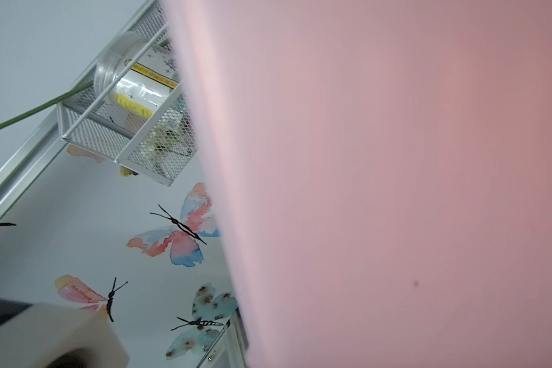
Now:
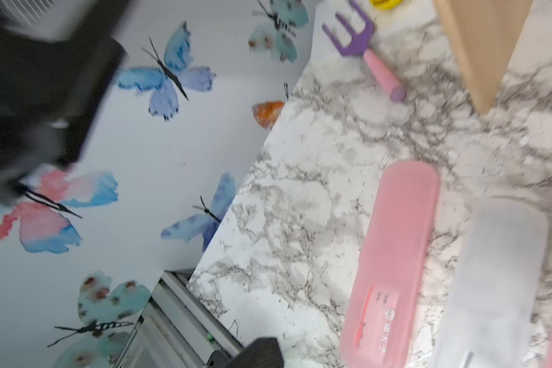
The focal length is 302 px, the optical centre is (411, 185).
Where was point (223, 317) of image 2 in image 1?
hidden
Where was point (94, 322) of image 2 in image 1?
[200, 319]
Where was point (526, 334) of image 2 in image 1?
out of view
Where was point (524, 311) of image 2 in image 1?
out of view
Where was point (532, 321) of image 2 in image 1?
out of view
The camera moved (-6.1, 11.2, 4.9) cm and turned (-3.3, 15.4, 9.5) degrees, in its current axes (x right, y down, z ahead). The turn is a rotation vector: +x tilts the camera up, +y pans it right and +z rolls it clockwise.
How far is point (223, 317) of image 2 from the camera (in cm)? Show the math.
Same point in image 1: hidden, so can't triangulate
Estimated depth ≈ 42.7 cm
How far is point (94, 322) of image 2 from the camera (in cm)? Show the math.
Same point in image 1: (200, 319)
Lens distortion: small, but non-square pixels can throw off triangulation
Estimated depth ≈ 45.4 cm
